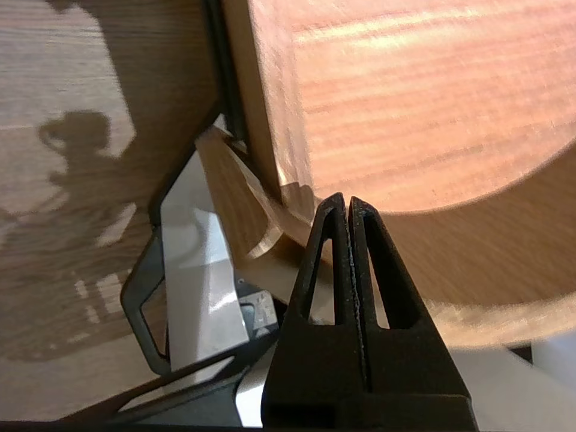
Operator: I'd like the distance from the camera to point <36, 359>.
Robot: 80.6 cm
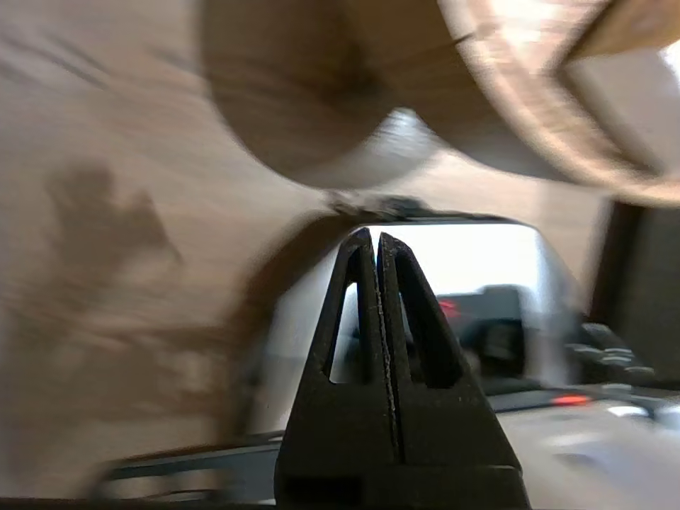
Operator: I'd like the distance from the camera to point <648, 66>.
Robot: 22.2 cm
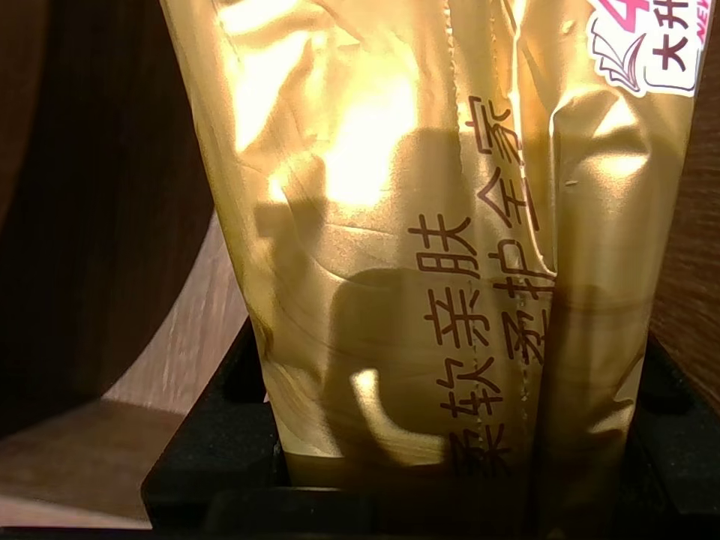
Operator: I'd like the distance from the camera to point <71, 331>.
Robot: 20.8 cm
